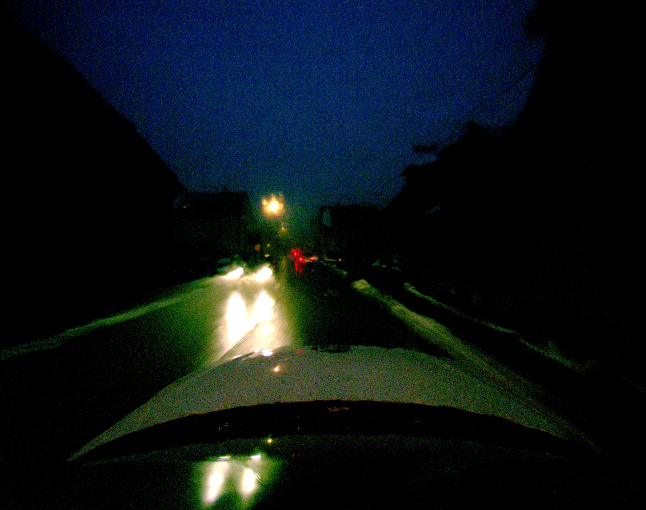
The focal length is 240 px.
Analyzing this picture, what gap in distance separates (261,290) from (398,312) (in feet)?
19.8

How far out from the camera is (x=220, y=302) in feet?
25.3

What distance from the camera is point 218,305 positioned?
730 cm

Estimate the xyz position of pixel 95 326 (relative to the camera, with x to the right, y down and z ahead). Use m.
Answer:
(-5.01, 1.55, 5.21)

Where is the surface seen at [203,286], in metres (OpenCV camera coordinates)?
(-5.60, 1.49, 10.91)

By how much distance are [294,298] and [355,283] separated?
374 cm

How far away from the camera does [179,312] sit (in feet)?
21.3

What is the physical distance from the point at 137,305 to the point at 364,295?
7072 mm

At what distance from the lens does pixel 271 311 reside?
6543 millimetres

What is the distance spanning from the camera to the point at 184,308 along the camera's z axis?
23.0ft

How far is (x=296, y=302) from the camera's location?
7.60 meters

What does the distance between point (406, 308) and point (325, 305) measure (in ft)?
7.56

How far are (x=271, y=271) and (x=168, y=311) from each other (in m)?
5.98

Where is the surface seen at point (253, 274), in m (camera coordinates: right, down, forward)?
(-3.68, 1.02, 12.09)

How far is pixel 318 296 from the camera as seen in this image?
29.3 ft

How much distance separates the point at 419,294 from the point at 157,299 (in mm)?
9048

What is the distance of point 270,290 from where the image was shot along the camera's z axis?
10237 millimetres

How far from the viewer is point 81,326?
5.04m
